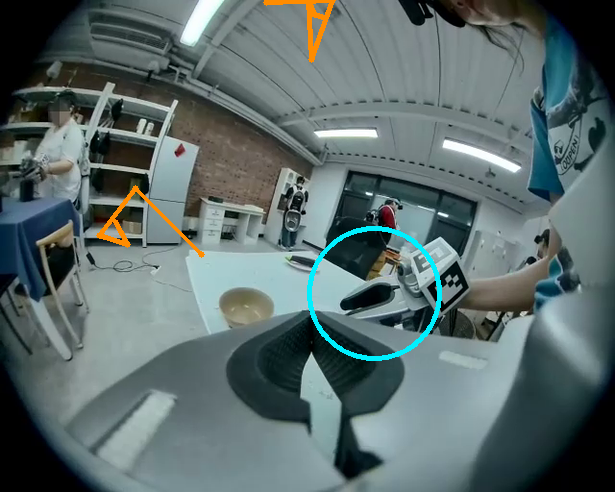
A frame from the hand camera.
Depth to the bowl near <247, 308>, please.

0.31 m

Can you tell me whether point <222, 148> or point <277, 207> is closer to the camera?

point <222, 148>

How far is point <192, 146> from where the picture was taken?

1.44 m

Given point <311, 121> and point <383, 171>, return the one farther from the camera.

point <383, 171>

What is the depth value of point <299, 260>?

0.69 m

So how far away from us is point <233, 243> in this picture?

2.66 m

